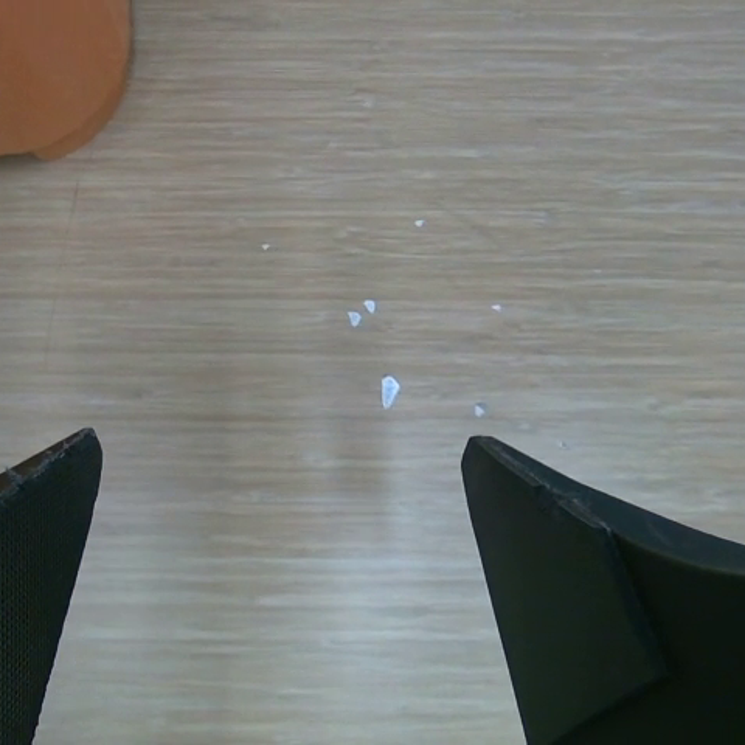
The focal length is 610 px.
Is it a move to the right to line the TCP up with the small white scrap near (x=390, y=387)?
yes
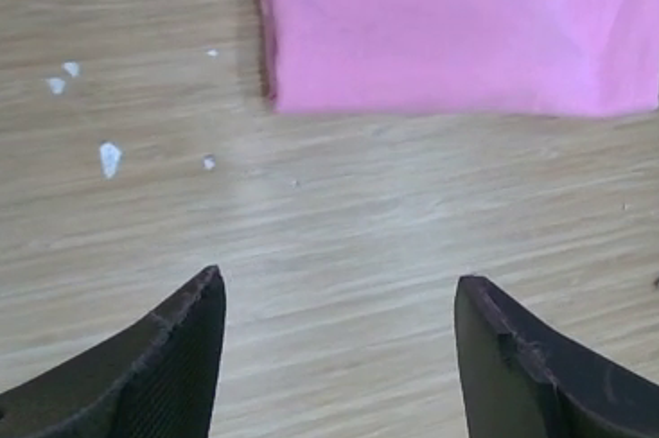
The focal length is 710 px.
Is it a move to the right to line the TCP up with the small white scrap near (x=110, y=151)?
no
